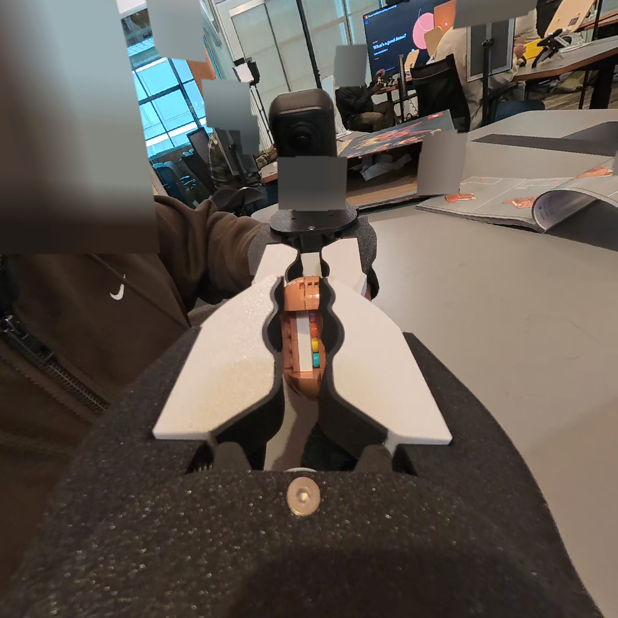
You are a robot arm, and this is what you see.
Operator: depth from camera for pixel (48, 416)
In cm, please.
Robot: 16.2 centimeters
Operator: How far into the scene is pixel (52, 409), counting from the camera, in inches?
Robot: 6.5 inches
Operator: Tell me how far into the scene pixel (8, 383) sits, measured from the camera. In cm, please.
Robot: 14.9 centimeters
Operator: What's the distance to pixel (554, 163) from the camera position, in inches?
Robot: 17.4 inches
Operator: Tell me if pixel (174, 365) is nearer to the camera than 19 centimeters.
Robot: Yes
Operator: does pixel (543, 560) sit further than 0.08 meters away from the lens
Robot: No
